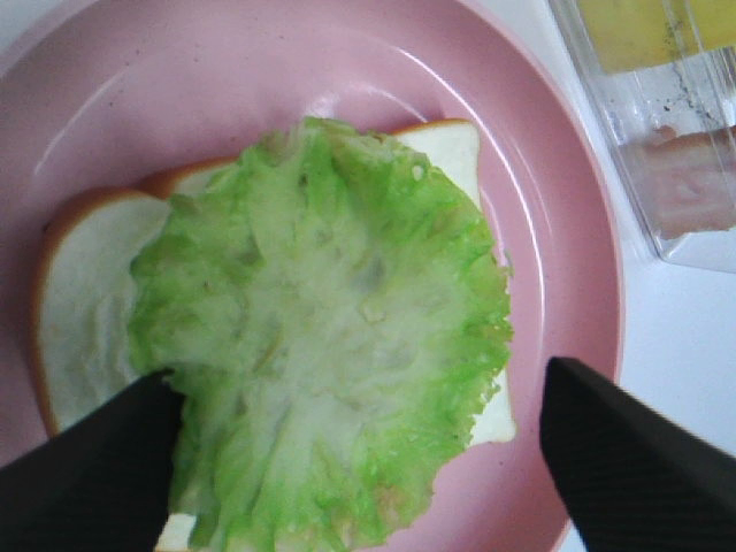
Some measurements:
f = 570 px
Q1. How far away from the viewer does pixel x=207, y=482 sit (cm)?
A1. 12.4 centimeters

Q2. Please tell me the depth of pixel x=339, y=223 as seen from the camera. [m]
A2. 0.148 meters

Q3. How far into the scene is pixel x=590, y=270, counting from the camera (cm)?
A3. 20.6 centimeters

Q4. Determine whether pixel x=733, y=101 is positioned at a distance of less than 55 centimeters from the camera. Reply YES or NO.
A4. YES

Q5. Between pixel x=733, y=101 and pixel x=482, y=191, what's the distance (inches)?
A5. 6.9 inches

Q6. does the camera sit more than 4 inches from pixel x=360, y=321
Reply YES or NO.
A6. YES

